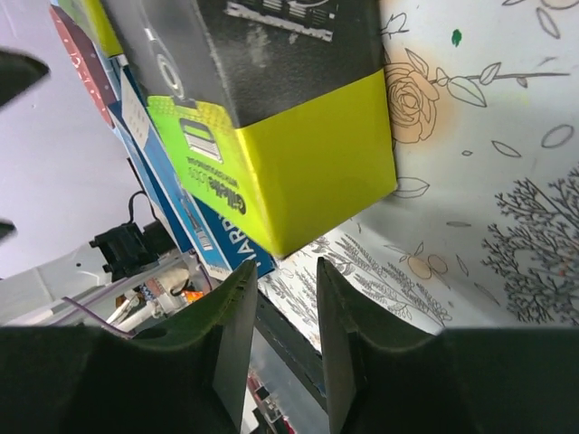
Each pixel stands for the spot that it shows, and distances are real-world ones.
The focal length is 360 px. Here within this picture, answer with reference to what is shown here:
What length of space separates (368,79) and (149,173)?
37.6 centimetres

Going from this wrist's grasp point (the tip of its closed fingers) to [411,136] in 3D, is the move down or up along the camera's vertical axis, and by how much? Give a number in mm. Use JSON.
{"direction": "up", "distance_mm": 47}

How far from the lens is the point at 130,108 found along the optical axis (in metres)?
0.306

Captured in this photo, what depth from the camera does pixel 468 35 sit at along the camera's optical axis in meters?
0.085

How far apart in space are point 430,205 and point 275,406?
0.878 meters

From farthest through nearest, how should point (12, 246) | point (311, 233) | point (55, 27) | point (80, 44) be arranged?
point (12, 246) > point (55, 27) > point (80, 44) > point (311, 233)

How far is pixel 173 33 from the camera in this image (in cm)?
9.7

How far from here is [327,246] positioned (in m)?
0.204

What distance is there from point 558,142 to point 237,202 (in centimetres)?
9.1

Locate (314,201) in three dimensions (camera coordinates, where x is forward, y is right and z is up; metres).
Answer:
(0.112, 0.008, 0.006)

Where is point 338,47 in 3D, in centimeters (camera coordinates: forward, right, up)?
(9.8, 1.4, 4.8)

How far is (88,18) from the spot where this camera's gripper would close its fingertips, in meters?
0.167

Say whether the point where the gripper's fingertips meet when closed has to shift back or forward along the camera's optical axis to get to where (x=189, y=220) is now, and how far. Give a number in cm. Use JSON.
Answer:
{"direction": "forward", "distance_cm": 19.0}

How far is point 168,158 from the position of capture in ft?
0.935

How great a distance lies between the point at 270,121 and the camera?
9.5cm

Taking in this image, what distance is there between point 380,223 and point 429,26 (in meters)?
0.079

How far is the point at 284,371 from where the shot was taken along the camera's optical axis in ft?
1.704

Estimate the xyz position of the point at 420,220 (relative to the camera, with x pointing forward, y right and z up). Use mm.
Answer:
(131, 48, 0)

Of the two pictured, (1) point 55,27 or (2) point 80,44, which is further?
(1) point 55,27

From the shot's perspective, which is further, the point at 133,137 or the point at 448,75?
the point at 133,137

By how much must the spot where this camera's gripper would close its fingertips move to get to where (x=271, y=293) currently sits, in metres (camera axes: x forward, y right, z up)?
(0.210, -0.017, -0.054)

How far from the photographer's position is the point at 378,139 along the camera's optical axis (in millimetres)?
116

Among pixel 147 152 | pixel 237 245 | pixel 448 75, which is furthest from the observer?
pixel 147 152

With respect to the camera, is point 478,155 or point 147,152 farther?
point 147,152

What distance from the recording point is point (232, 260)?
0.282 m

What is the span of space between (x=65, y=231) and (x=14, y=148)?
0.695 feet

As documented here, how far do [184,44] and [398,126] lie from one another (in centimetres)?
7.0
